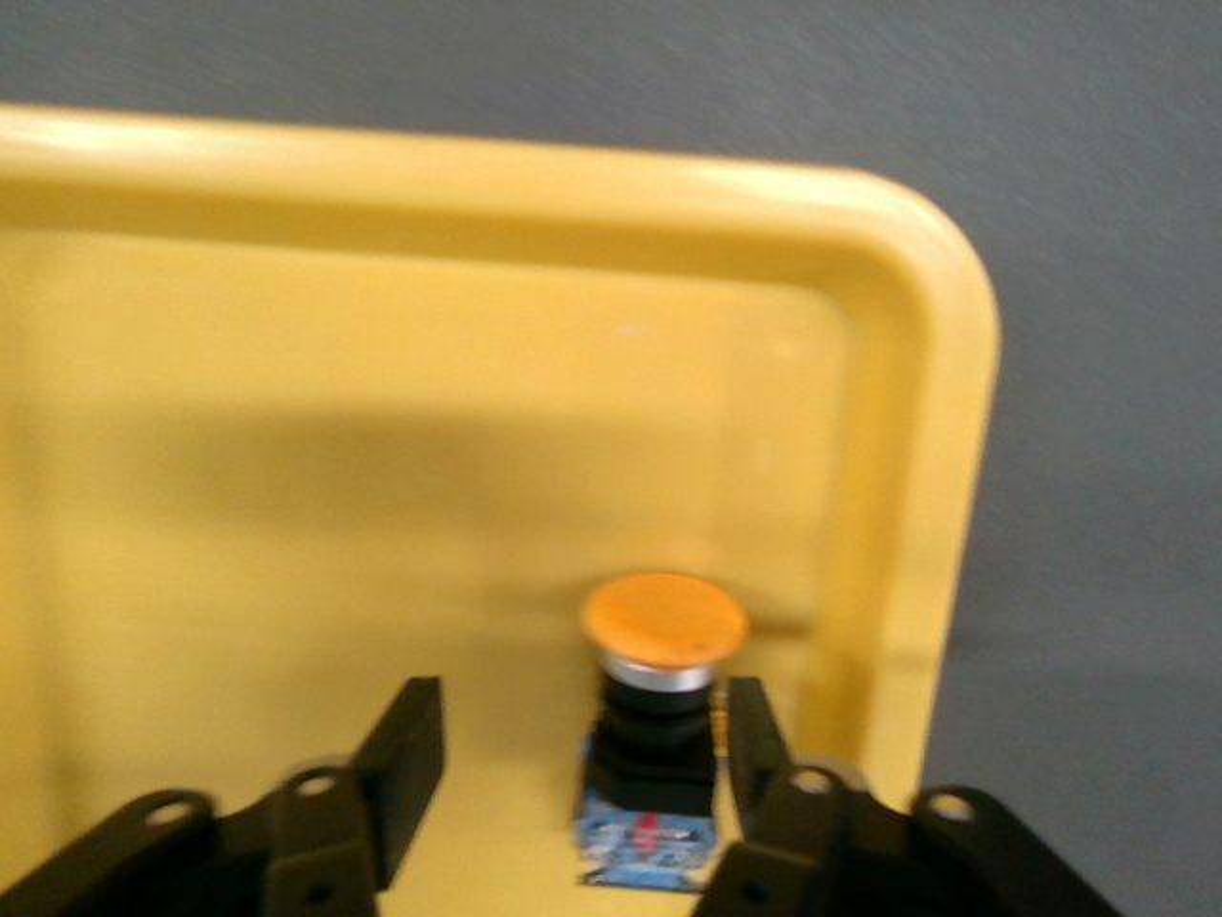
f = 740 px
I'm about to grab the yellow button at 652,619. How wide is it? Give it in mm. about 39mm
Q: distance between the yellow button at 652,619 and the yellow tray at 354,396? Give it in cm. about 9.6cm
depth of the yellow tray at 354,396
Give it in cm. about 19.2cm
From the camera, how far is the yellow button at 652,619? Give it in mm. about 177mm
